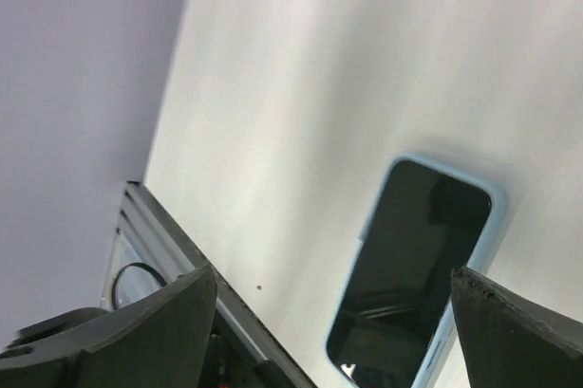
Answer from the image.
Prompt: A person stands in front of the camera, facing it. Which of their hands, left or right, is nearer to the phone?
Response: left

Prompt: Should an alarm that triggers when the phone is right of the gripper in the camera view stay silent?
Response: no

